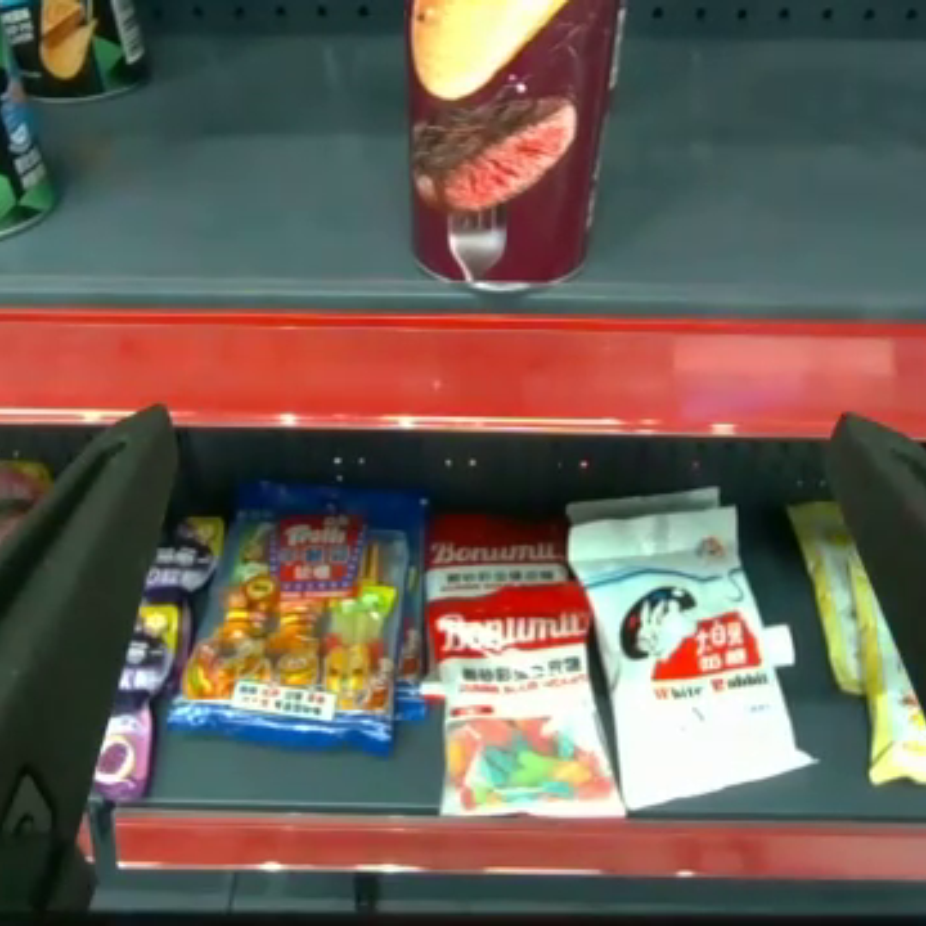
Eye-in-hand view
**Question:** Is the red can seen at (510, 55) at a smaller or larger distance from the camera than the white packet seen at (698, 708)? Pick closer or farther.
(a) farther
(b) closer
**Answer:** (b) closer

**Question:** Is the white packet seen at (698, 708) narrow enough to fit in a gripper that opens to 300 millimetres?
(a) No
(b) Yes
**Answer:** (b) Yes

**Question:** Pick the red can seen at (510, 55) as your reference: is the white packet seen at (698, 708) to the left or to the right in the frame?
(a) right
(b) left
**Answer:** (a) right

**Question:** To get the red can seen at (510, 55) onto the white packet seen at (698, 708), is the required image direction down or up?
(a) down
(b) up
**Answer:** (a) down

